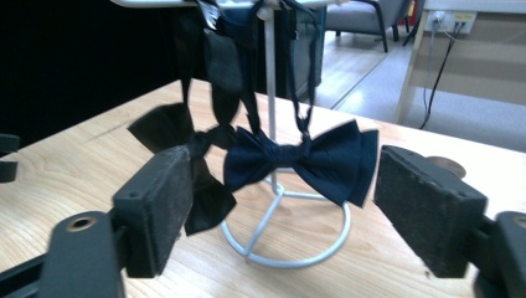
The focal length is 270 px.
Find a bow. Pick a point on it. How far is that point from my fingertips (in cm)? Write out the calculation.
Where the fingertips would meet: at (283, 164), depth ~ 11.2 cm
Bow: at (161, 129), depth ~ 17.8 cm
Ahead = object depth - fingertip depth = 17.8 - 11.2 = 6.6 cm
Right of the fingertips ~ -7.5 cm
Down from the fingertips ~ -1.9 cm
Total distance = sqrt(ahead**2 + right**2 + down**2) = sqrt(6.6**2 + (-7.5)**2 + (-1.9)**2) = 10.2 cm
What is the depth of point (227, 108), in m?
0.135
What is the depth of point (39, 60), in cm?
89.6
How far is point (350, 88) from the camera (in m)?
2.130
